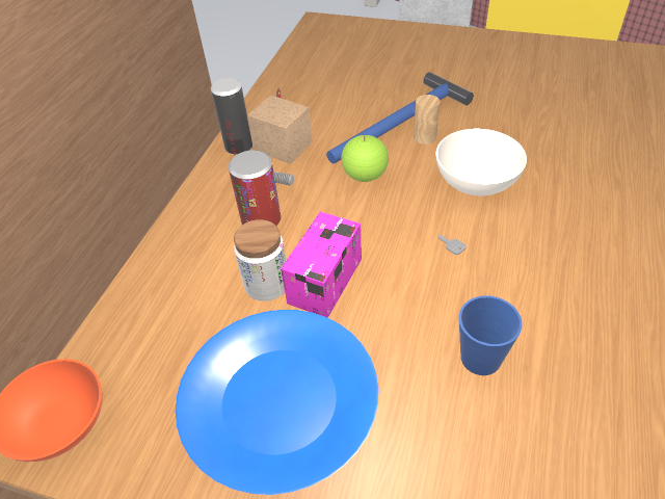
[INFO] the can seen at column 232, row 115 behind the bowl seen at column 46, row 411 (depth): 27.5 cm
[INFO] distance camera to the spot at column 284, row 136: 101.7 cm
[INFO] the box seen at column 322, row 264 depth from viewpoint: 78.6 cm
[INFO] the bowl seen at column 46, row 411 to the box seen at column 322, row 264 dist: 39.9 cm
